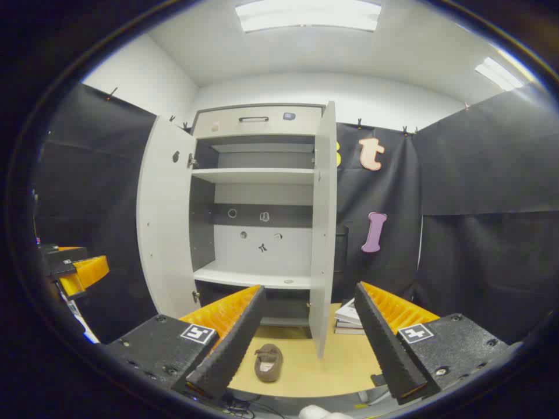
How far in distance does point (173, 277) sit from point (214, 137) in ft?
1.923

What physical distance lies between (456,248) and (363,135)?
110.4cm

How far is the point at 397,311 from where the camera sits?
8.1cm

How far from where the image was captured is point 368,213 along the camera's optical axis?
1.108 m

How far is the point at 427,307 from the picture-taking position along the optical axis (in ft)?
2.592

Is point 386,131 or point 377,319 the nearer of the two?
point 377,319

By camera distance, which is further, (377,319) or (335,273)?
(335,273)

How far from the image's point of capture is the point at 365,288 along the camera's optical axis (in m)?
0.120

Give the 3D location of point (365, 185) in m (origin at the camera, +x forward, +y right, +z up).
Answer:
(1.133, 0.567, 0.186)

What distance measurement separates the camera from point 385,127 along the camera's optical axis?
1210 mm

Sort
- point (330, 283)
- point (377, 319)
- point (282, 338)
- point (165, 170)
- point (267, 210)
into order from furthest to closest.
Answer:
point (267, 210) → point (282, 338) → point (165, 170) → point (330, 283) → point (377, 319)

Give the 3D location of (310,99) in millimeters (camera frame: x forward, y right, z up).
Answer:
(1541, 261, 1251)

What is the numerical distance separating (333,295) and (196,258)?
0.893 metres

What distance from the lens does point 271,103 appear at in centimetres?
64.5

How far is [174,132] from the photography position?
1.609 feet

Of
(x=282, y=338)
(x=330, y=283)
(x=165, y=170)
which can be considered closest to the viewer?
(x=330, y=283)

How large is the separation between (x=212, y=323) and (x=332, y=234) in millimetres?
311

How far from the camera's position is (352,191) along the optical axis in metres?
1.142

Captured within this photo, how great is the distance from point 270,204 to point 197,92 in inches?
69.84

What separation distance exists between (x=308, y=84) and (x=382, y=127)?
1038mm

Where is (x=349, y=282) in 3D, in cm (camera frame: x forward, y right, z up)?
(107.4, 44.1, -54.5)

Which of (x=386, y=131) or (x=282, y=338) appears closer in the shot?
(x=282, y=338)

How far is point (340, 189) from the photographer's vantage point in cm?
115.5
